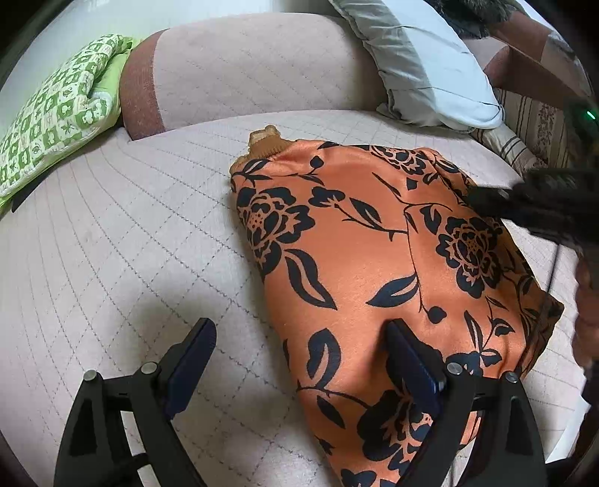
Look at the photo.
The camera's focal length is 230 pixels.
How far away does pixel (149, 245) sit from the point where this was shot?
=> It's roughly 18.0 cm from the lens.
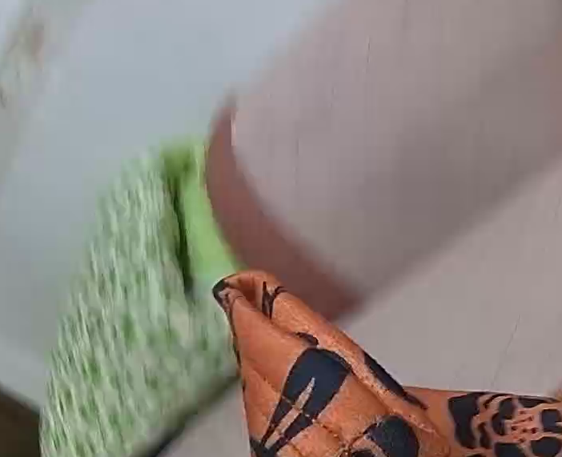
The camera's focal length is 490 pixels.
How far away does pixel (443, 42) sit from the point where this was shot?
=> It's roughly 39.0 cm from the lens.
